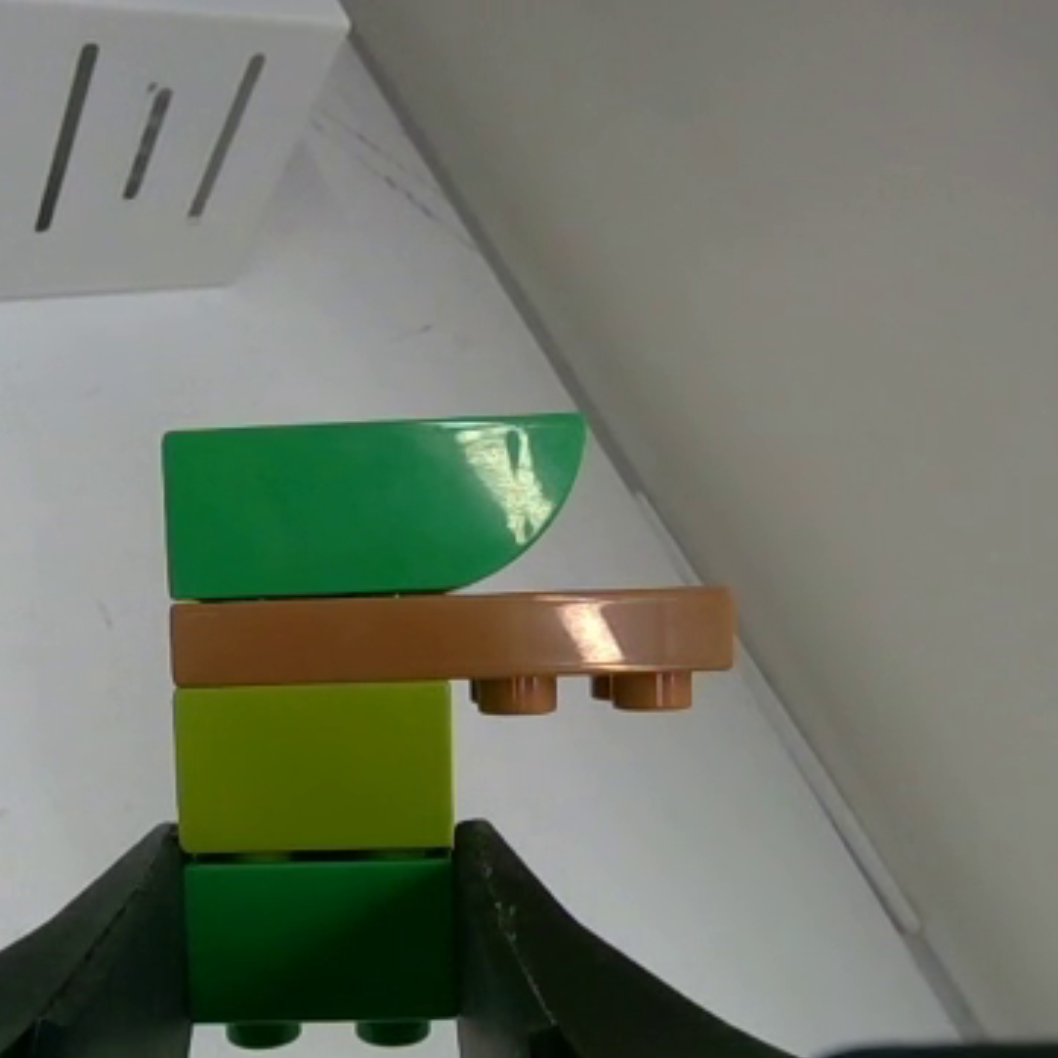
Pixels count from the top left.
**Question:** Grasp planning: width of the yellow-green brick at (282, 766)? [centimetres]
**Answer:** Close to 1.9 centimetres.

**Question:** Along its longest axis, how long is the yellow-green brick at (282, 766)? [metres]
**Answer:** I'd guess 0.031 metres.

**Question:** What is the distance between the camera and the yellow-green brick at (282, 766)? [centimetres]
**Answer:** Looks like 13.1 centimetres.

